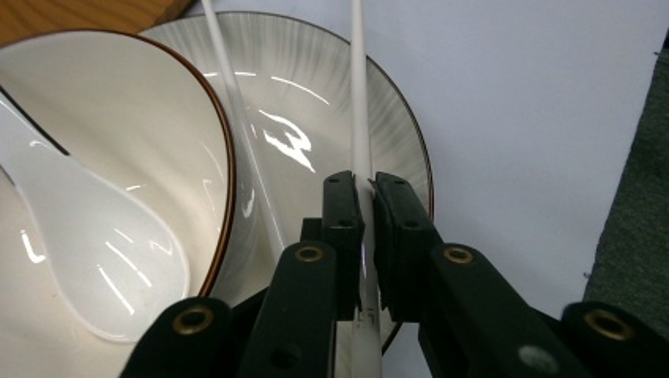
pixel (x=202, y=279) or pixel (x=583, y=214) farther away = pixel (x=583, y=214)
the cream bowl at (x=117, y=142) or pixel (x=412, y=32) farther away = pixel (x=412, y=32)
pixel (x=482, y=22) or the white spoon at (x=85, y=235) farther away = pixel (x=482, y=22)
pixel (x=532, y=340) or pixel (x=605, y=202) farther away = pixel (x=605, y=202)
